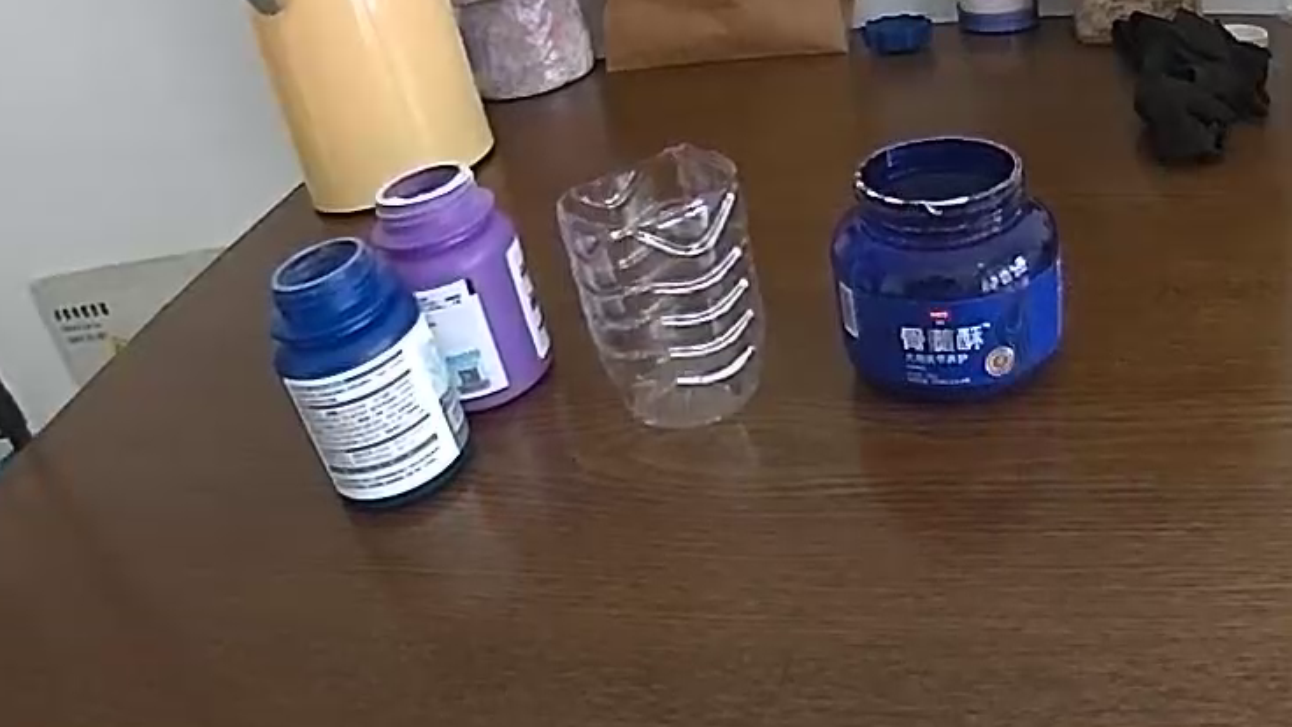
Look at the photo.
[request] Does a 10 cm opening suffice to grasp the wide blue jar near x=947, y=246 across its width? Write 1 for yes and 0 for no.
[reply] 1
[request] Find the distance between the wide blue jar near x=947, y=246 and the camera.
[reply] 36.8 cm
